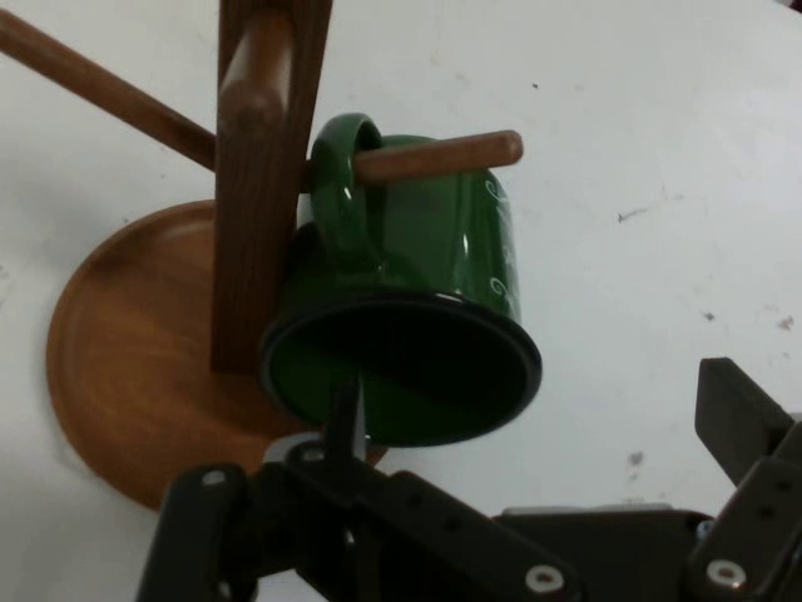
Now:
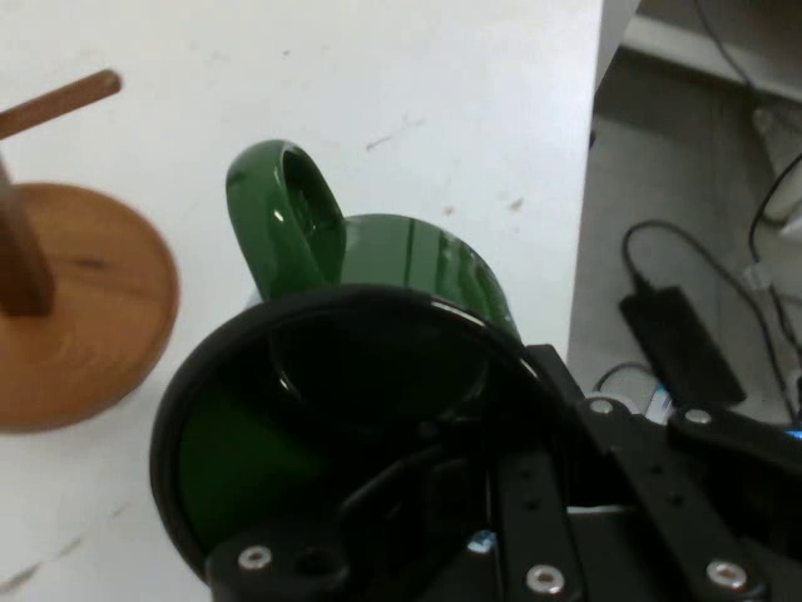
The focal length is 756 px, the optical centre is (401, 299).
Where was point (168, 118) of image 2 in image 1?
hidden
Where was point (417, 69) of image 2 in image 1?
[677, 131]
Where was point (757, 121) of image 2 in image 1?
out of view
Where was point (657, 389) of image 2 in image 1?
hidden
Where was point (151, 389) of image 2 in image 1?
hidden
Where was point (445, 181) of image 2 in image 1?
[706, 276]
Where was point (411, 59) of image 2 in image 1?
[671, 117]
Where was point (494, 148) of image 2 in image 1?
[761, 246]
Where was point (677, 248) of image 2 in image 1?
out of view
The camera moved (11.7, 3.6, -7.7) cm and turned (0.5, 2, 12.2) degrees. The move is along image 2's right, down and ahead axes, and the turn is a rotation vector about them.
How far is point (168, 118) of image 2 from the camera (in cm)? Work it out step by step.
Match in image 1: hidden, so can't triangulate
Depth by eye ≈ 49.0 cm
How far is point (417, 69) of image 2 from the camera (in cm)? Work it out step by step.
Match in image 1: (677, 131)
Lens distortion: small
Without the rotation = (677, 131) rotated by (-0.5, -2, -12.2) degrees = (607, 89)
Disparity in x = 607 − 417 = 190 px
Pixels from centre = 607 − 401 = 206 px
Depth = (focal length × move right − pixels from centre × move ahead) / disparity = (756 × 11.7 − 206 × (-7.7)) / 190 = (8845.2 − (-1586.2)) / 190 = 10431.4 / 190 = 54.9 cm
